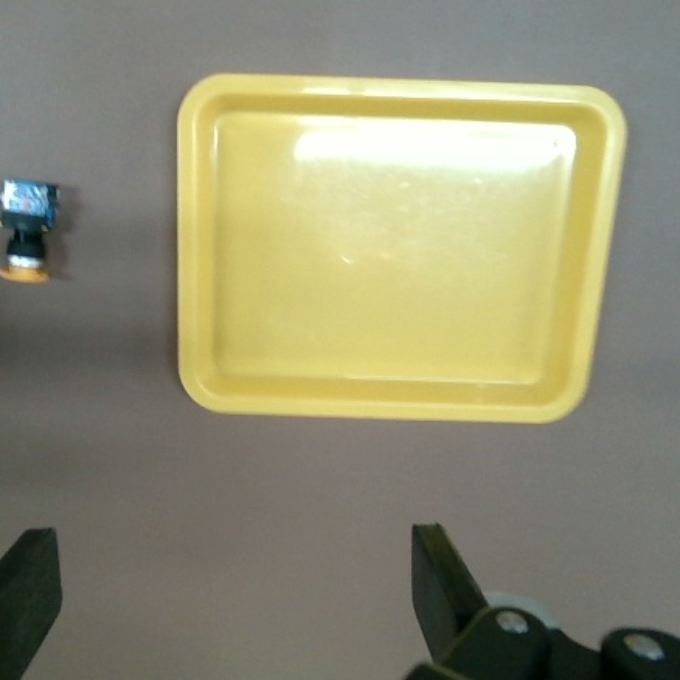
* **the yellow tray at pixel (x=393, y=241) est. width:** 33 centimetres
